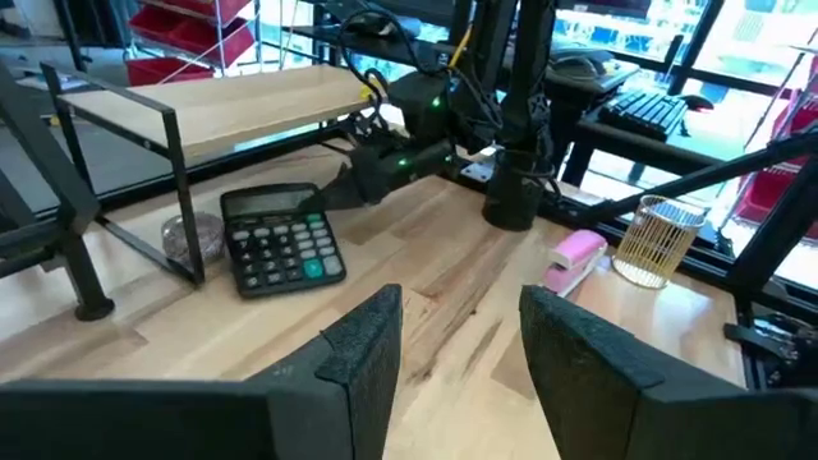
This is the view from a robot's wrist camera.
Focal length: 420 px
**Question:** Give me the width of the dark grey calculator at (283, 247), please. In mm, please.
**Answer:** About 120 millimetres across.

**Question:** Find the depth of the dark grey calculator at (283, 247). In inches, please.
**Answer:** It's 19.1 inches away.

